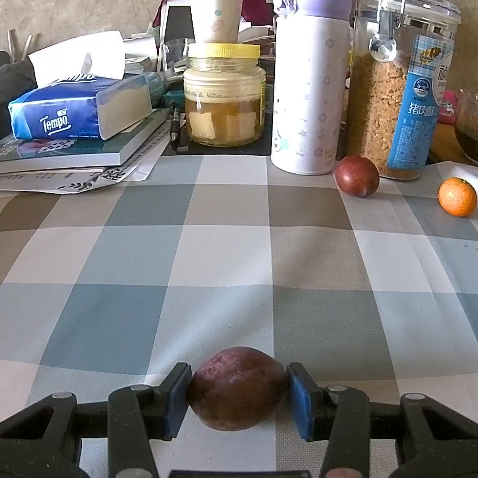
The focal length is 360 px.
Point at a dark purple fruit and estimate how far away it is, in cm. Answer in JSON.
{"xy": [236, 389], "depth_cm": 12.6}
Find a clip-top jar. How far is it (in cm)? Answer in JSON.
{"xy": [399, 82], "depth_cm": 24.9}
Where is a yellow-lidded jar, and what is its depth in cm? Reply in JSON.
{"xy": [224, 102], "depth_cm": 32.2}
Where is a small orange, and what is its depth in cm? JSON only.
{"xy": [458, 197], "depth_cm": 26.6}
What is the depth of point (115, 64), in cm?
32.4
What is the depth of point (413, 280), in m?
0.219
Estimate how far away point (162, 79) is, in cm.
47.0
